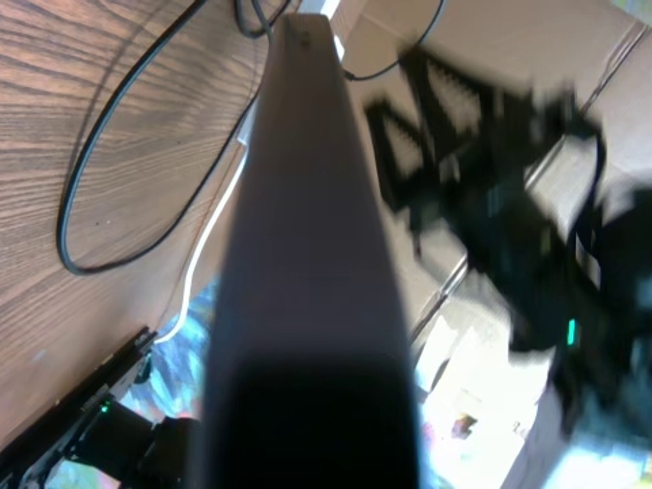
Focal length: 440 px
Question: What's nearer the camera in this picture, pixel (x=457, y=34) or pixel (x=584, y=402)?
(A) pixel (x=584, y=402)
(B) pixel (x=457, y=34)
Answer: A

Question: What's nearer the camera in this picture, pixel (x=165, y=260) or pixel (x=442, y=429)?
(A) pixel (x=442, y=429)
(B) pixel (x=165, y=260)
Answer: B

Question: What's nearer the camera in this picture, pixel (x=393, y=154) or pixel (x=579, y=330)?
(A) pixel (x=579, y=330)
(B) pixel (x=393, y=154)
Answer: A

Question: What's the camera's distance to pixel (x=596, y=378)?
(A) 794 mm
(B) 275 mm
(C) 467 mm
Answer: B

